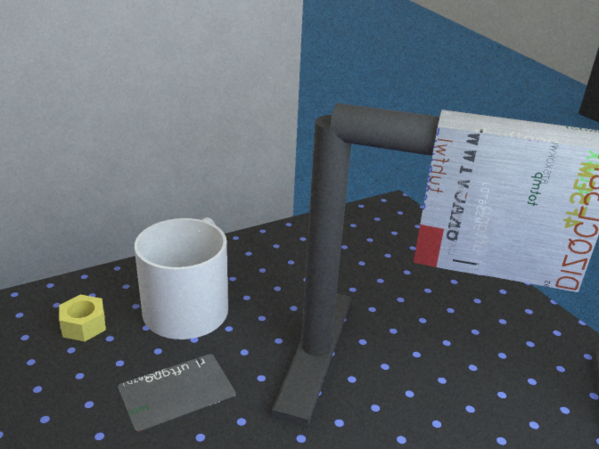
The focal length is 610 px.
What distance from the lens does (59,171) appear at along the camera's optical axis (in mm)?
886

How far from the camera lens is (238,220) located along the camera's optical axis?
3.596 ft

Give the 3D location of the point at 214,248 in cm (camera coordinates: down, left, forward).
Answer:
(2.4, 8.2, 58.9)

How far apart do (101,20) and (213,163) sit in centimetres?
29.2

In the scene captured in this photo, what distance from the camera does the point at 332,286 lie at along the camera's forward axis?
496 millimetres

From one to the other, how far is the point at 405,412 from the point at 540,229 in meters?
0.188

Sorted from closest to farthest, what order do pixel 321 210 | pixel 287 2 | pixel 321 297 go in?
pixel 321 210 → pixel 321 297 → pixel 287 2

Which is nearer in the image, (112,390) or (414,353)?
(112,390)

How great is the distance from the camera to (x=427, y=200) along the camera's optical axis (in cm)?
42.3

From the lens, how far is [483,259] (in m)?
0.433

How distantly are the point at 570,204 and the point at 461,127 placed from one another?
8.4cm

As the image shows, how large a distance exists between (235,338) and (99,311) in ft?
0.419

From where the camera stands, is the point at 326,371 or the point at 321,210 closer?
the point at 321,210

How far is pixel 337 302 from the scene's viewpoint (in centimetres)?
59.7

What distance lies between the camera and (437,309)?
614 millimetres

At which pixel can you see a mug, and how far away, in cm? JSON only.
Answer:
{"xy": [186, 289], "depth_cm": 52.9}

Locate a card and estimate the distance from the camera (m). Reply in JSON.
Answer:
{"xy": [175, 392], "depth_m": 0.504}

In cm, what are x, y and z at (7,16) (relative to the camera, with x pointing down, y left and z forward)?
(-26.2, 36.7, 75.5)

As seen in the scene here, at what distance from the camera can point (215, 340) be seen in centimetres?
56.0

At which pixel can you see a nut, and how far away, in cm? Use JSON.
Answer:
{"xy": [84, 324], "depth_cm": 54.1}
